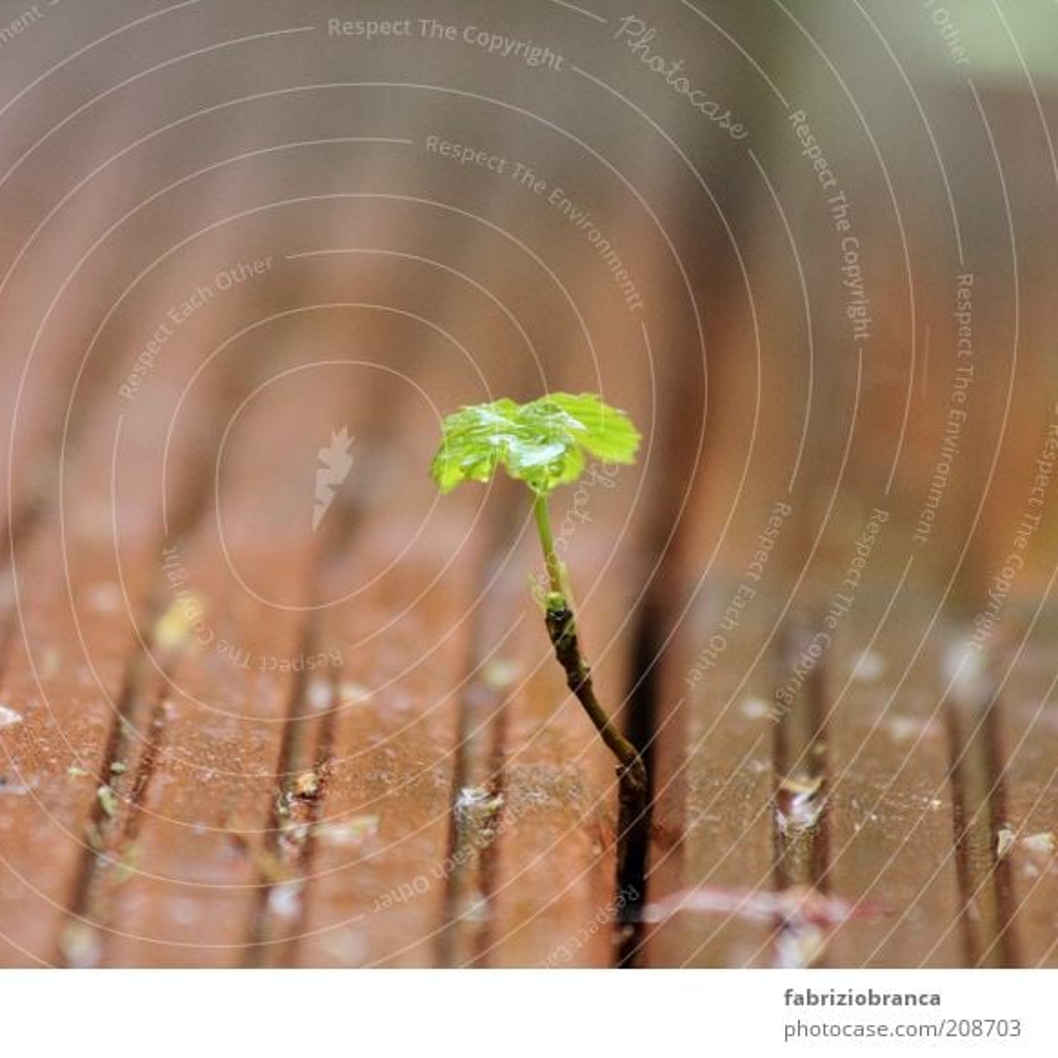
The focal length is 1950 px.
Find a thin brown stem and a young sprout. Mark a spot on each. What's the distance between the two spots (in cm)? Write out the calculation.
Thin brown stem: pixel (613, 738), depth ≈ 28.7 cm
Young sprout: pixel (549, 466), depth ≈ 26.5 cm
Gap across the image ≈ 4.1 cm
Depth gap = 28.7 - 26.5 = 2.2 cm
Straight-line distance = √(gap across the image² + depth gap²) = √(4.1² + 2.2²) = 4.7 cm
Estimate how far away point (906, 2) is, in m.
0.305
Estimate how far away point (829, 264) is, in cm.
30.6
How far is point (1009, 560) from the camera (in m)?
0.307
